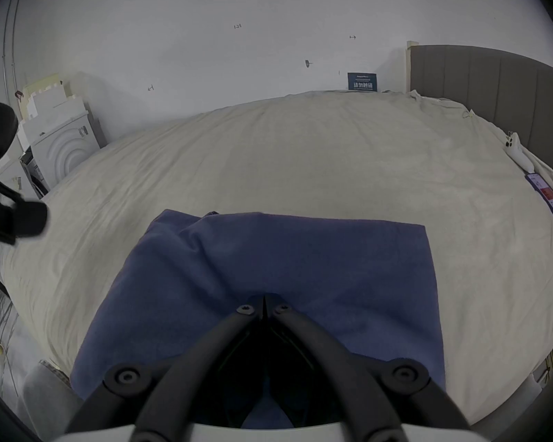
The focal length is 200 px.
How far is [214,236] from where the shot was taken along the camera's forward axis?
147 mm

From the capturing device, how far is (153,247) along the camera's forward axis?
142 mm

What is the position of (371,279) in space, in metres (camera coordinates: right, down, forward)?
(0.068, 0.042, 0.127)

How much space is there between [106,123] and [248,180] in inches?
64.93

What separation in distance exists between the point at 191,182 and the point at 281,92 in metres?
0.940

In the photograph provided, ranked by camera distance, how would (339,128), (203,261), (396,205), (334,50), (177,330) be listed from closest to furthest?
(177,330), (203,261), (396,205), (339,128), (334,50)

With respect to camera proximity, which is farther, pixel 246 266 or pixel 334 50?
pixel 334 50

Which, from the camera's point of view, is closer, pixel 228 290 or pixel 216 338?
pixel 216 338

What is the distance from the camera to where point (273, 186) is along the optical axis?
9.65 inches

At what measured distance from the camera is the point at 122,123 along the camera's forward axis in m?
1.032

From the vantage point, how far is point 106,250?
19.6 cm

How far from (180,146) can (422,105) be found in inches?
31.03

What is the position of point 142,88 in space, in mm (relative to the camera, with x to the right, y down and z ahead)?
(-873, -862, 877)

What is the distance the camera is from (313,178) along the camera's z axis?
9.61 inches

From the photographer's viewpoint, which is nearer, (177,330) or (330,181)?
(177,330)

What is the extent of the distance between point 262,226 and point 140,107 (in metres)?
1.448

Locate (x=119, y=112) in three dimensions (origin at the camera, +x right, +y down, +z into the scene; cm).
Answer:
(-113.9, -78.3, 97.0)

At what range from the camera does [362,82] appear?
854mm

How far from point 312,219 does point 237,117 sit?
0.562 m

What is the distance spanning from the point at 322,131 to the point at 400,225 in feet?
0.956

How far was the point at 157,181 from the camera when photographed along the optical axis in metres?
0.309

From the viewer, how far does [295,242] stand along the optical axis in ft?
0.459

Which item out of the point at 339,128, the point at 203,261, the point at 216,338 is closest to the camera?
the point at 216,338
